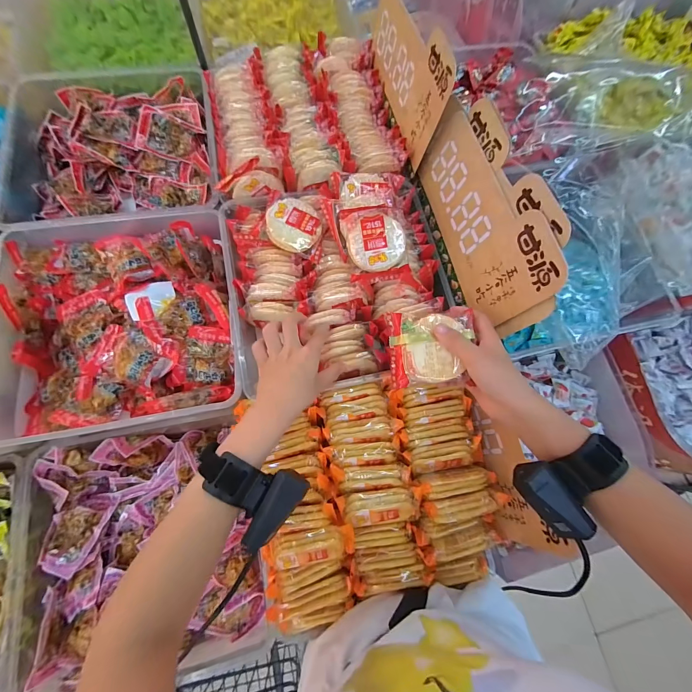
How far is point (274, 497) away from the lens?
0.30 m

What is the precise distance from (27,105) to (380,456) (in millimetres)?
830

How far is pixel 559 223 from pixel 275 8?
70.3cm

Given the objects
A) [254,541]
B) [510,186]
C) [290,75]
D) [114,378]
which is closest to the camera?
[254,541]

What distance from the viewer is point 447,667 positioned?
217 mm

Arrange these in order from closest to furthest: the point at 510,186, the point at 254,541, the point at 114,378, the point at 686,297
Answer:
the point at 254,541
the point at 510,186
the point at 114,378
the point at 686,297

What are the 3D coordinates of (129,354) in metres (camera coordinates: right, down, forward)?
(-0.285, 0.011, 0.421)

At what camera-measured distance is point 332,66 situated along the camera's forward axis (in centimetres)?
53.8

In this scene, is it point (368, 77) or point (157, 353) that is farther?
point (368, 77)

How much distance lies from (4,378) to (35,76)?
51.0cm

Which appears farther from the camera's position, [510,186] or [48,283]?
[48,283]

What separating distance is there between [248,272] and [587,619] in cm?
167.7

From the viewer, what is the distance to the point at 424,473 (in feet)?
1.36

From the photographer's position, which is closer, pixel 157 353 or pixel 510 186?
pixel 510 186

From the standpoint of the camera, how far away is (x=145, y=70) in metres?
0.59

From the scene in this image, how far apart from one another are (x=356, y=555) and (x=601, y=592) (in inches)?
52.87

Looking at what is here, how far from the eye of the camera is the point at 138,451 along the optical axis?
472 millimetres

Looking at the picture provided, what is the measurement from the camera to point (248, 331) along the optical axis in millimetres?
459

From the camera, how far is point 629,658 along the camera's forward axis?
1.07 metres

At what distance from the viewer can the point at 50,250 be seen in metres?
0.46

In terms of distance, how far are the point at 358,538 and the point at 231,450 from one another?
8.50 inches

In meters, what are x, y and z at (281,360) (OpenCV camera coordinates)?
(-0.073, 0.017, 0.363)

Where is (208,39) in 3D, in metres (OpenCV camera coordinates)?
(-0.264, -0.589, 0.613)
